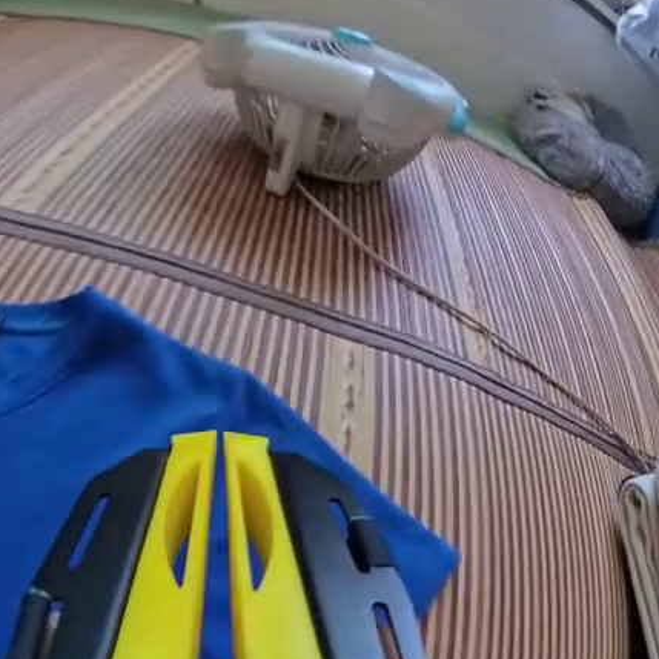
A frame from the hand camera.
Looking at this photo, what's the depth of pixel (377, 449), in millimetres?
About 417 mm.
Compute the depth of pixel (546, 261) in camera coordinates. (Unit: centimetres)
About 90 cm.
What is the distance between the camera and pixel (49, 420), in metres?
About 0.29 m.
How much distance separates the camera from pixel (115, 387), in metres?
About 0.33 m.
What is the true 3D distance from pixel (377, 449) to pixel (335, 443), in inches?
About 2 in.
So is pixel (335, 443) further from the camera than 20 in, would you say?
No.
